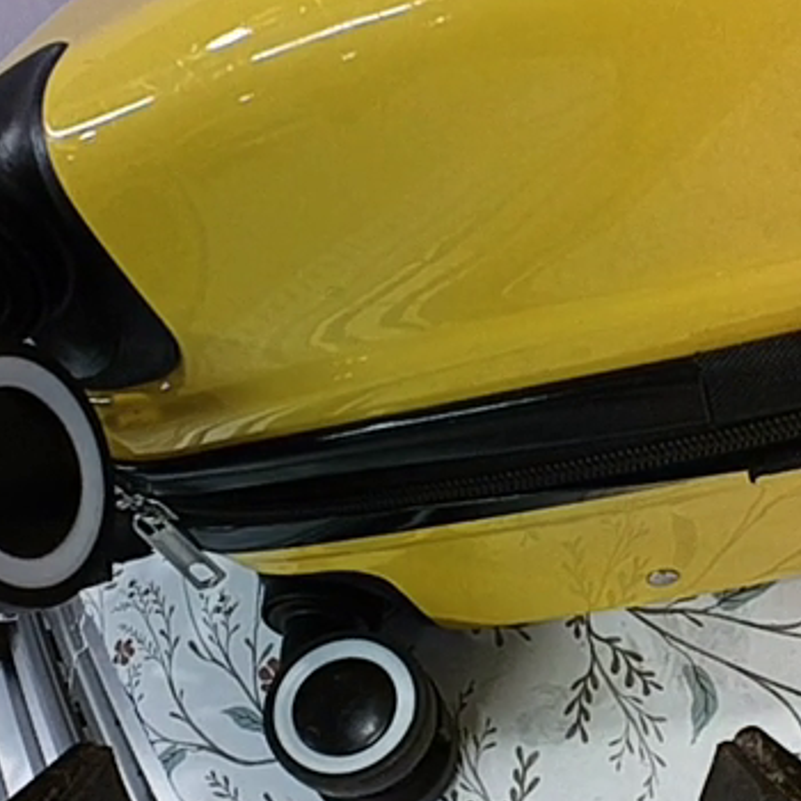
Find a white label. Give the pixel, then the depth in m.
no white label in view
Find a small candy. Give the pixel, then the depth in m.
not visible
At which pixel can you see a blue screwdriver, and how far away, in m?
blue screwdriver not found
